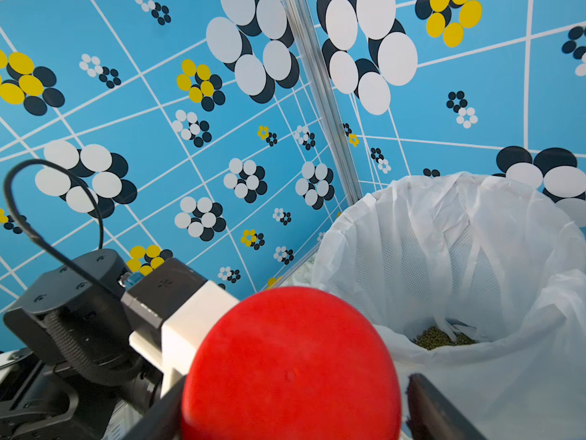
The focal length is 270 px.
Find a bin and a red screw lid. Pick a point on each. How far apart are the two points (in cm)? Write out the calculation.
Bin: at (458, 233), depth ~ 35.2 cm
Red screw lid: at (290, 388), depth ~ 7.4 cm
Gap in the image plane ~ 21.7 cm
Depth gap = 35.2 - 7.4 = 27.8 cm
Straight-line distance = sqrt(gap in the image plane**2 + depth gap**2) = sqrt(21.7**2 + 27.8**2) = 35.3 cm
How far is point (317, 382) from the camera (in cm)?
7.5
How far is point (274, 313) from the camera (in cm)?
8.5
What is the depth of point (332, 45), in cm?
62.2
